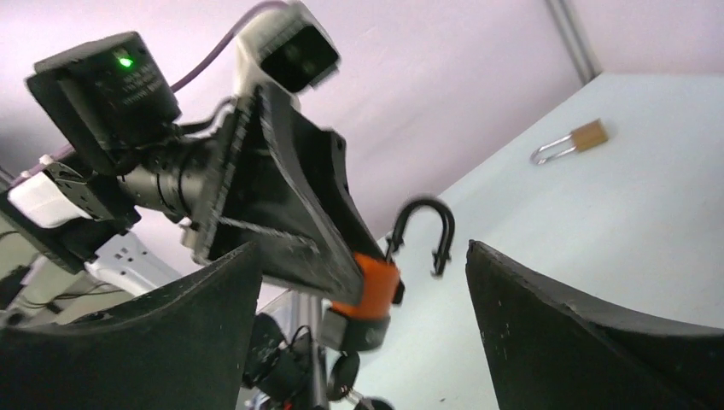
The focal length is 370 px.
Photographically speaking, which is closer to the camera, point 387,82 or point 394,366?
point 394,366

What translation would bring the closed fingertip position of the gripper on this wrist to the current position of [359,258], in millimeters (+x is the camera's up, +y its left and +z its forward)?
(-6, 2, 17)

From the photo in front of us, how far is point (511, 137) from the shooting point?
80.3cm

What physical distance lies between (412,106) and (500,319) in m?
0.68

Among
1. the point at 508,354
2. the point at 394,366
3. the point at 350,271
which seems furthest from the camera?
the point at 394,366

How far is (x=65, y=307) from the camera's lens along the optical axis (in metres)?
0.76

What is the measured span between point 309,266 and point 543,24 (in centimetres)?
78.4

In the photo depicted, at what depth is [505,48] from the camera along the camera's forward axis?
0.73m

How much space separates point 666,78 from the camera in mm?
576

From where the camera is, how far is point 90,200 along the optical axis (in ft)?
0.87

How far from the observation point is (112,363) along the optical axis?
0.06 m

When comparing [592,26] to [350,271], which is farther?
[592,26]

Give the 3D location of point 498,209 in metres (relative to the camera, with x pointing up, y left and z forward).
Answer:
(-0.005, -0.214, 0.589)

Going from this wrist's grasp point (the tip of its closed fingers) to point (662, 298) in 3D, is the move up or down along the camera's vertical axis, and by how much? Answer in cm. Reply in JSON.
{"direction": "down", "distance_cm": 6.7}

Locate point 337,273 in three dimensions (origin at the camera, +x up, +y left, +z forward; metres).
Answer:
(-0.029, 0.012, 0.161)

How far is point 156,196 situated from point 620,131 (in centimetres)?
61.3

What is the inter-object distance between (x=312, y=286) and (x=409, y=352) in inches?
14.06

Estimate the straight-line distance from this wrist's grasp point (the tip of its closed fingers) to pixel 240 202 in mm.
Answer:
76

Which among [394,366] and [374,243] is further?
[394,366]

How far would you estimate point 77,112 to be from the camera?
0.692 feet

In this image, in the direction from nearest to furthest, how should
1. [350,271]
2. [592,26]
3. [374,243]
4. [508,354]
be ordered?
[508,354]
[350,271]
[374,243]
[592,26]

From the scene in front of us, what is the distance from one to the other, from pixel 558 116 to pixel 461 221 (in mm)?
287

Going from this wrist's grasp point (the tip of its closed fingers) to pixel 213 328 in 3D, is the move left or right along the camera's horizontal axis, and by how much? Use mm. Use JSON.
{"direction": "left", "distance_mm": 41}

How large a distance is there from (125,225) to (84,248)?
0.05 m

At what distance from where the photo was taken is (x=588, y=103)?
2.159 ft

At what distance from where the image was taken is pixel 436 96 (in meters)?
0.75

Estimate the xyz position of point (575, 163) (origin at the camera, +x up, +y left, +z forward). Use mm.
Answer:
(65, -320, 556)
